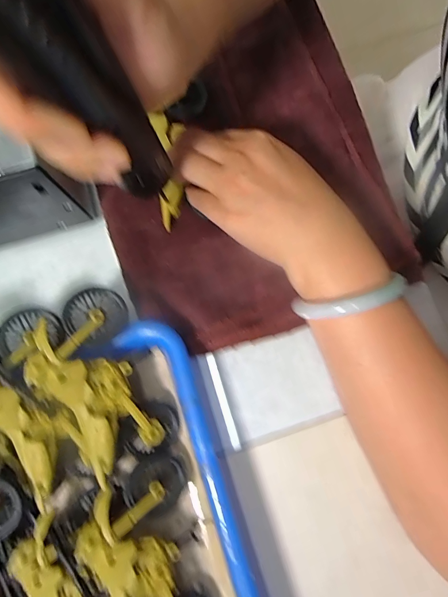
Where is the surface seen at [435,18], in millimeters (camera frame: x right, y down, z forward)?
(755, -994, 1204)

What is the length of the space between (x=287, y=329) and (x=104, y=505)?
0.525 ft

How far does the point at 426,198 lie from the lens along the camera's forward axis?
1.043 feet

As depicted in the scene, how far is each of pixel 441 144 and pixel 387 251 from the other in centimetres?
15.6

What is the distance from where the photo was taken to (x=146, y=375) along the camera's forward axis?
254mm

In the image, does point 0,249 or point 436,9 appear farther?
point 436,9

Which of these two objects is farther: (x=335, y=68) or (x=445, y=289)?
(x=445, y=289)

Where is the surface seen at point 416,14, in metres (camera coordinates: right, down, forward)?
(0.671, -0.985, 1.185)

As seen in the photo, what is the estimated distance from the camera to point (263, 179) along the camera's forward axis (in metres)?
0.20

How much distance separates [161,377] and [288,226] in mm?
139

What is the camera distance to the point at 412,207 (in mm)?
330

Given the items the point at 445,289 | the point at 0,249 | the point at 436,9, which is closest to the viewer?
the point at 0,249

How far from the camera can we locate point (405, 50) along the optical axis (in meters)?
1.26

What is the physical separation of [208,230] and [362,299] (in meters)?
0.13

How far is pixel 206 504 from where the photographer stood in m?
0.23

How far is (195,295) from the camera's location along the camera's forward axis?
0.25 metres

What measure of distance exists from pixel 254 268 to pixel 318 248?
2.54 inches

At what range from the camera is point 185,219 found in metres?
0.27

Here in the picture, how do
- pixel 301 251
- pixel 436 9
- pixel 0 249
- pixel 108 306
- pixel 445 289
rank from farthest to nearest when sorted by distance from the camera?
pixel 436 9, pixel 445 289, pixel 0 249, pixel 108 306, pixel 301 251

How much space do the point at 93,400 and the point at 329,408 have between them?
0.16 meters

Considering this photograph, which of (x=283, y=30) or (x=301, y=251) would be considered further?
(x=283, y=30)

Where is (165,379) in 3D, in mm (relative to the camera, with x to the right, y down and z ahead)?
(-41, 59, 251)

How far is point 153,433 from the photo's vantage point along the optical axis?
0.22 metres
